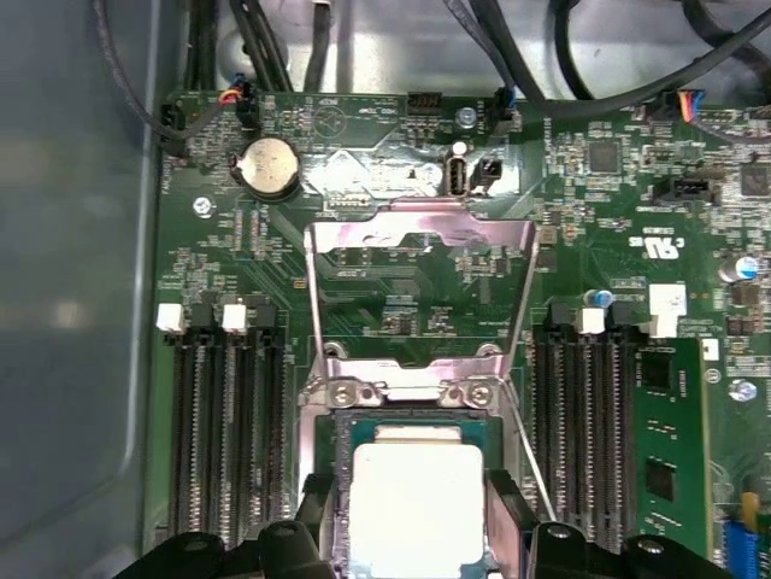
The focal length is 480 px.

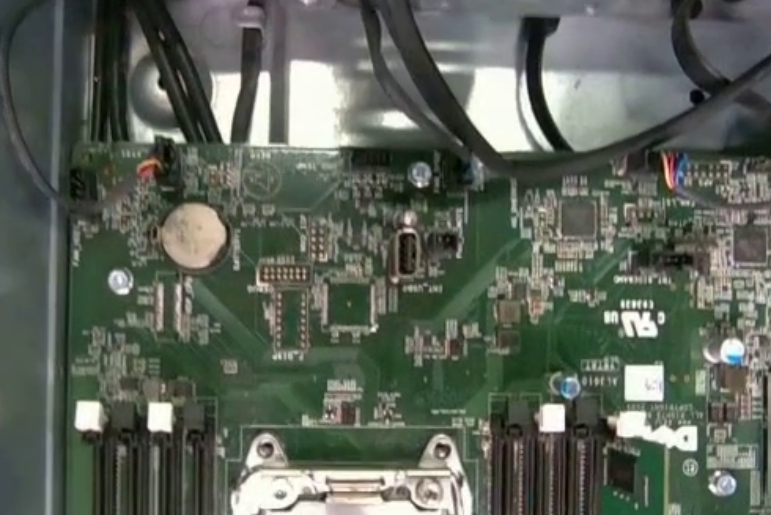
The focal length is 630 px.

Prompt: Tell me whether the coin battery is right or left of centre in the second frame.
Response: Left.

